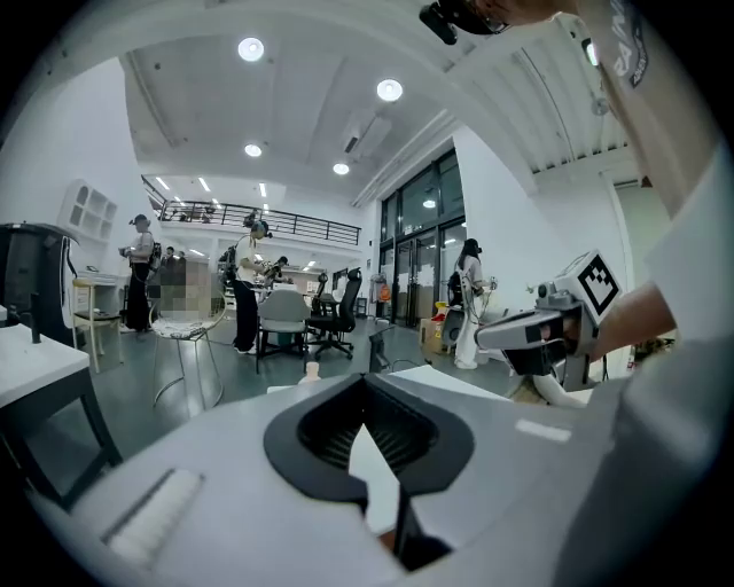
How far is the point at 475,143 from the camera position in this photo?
97.41 inches

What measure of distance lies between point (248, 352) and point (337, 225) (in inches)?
215.29

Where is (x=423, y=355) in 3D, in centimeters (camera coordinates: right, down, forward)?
(82.9, 94.0, 234.9)

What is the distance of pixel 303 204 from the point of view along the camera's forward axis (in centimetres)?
576.5

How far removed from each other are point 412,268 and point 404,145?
11.887 ft

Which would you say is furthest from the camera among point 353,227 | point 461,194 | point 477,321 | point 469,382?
point 353,227

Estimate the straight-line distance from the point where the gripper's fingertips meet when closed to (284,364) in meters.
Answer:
1.884

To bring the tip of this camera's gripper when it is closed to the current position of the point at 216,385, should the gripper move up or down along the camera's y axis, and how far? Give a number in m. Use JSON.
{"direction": "down", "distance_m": 0.677}

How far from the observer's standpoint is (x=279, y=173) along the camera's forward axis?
16.349 ft

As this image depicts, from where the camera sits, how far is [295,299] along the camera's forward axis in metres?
1.395

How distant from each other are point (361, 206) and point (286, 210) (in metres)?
2.892

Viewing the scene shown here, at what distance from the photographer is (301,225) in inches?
220.50

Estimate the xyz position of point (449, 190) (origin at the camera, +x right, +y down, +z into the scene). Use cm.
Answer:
(207.0, -252.3, 374.5)

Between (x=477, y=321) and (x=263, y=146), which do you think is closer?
(x=477, y=321)

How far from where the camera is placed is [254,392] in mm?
1036

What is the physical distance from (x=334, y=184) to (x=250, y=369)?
21.406 ft

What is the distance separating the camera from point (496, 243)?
2.316 m

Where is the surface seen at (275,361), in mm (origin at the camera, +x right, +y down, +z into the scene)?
(-962, 752, 1643)

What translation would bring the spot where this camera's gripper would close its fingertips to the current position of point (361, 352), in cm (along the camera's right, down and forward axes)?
(-7.2, 80.6, 222.5)

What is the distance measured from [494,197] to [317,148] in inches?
198.59

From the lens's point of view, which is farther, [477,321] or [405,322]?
[405,322]

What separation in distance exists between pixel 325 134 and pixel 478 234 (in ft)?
15.917

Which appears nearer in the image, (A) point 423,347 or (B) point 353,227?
(A) point 423,347

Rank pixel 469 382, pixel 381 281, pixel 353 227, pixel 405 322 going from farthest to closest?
1. pixel 353 227
2. pixel 381 281
3. pixel 405 322
4. pixel 469 382

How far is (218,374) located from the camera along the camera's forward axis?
3.765ft

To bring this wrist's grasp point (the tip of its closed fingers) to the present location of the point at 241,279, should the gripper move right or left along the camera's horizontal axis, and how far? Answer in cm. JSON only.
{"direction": "left", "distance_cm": 138.9}

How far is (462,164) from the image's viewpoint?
2.808m
